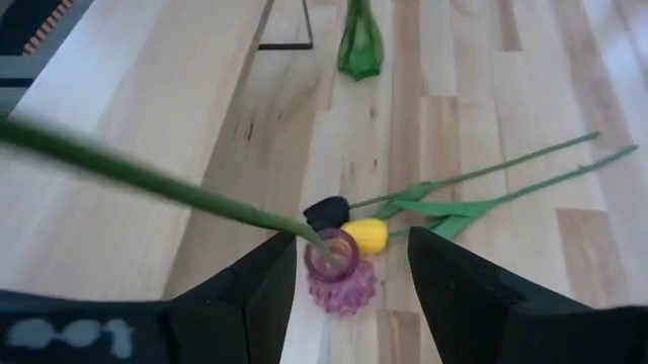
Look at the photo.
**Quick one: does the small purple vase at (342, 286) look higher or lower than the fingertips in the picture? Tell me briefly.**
In the picture, the small purple vase at (342, 286) appears lower than the fingertips.

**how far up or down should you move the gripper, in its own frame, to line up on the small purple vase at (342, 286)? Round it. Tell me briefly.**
It's 4 in down.

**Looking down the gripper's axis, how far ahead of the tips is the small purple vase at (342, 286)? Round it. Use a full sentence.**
Projected onto the approach axis, the distance from the fingertips to the small purple vase at (342, 286) comes to 5 in.

